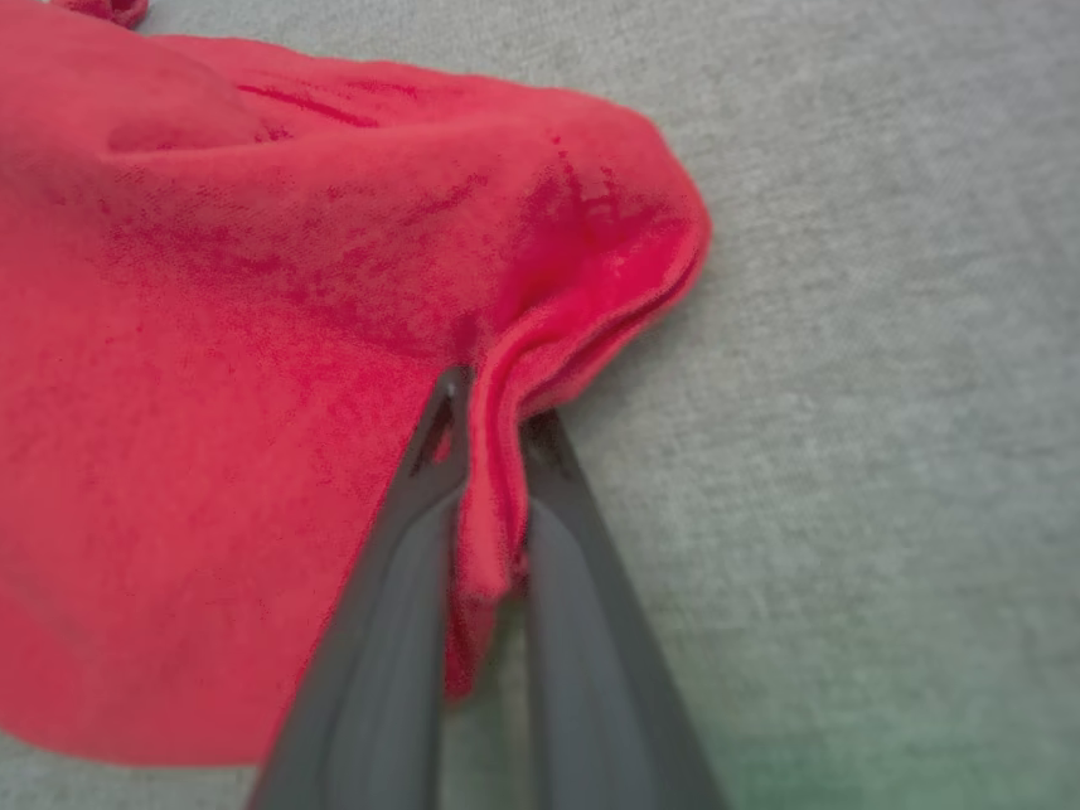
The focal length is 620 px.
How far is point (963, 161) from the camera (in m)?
0.088
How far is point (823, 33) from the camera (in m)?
0.107
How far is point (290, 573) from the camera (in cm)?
8.6
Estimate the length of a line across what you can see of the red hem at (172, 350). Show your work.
True span ≈ 15.4 cm
Edges: (59, 752), (259, 41)
Span in the image = sqrt((259 - 59)^2 + (752 - 41)^2) = 739 px
